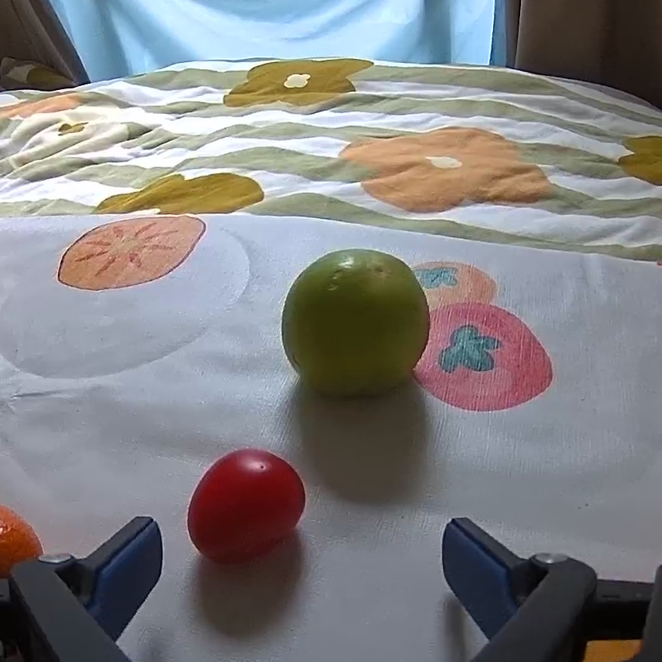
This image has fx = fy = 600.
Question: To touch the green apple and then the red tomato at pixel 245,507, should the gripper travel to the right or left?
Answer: left

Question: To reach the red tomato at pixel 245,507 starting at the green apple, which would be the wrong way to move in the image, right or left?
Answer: right

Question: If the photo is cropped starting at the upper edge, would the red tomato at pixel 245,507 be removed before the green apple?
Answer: no

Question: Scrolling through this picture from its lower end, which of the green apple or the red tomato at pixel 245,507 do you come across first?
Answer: the red tomato

